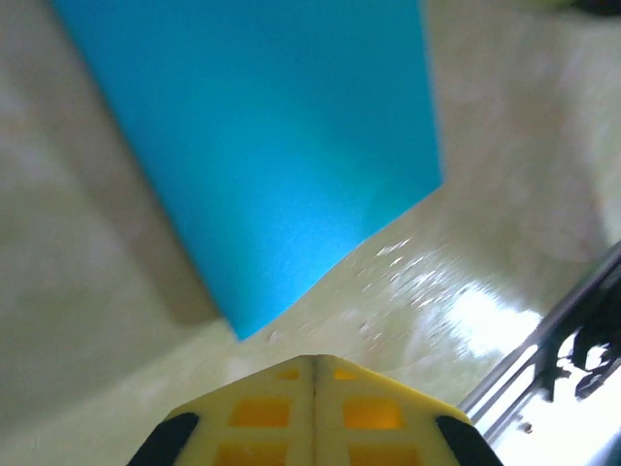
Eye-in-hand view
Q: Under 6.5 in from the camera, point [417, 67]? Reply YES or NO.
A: YES
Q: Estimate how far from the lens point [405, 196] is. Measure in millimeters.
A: Point [405, 196] sits about 141 mm away.
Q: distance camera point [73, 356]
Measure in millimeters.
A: Somewhere near 88 mm.
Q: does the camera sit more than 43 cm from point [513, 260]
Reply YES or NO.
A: NO
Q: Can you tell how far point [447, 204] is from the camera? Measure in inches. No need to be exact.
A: Somewhere near 6 in.
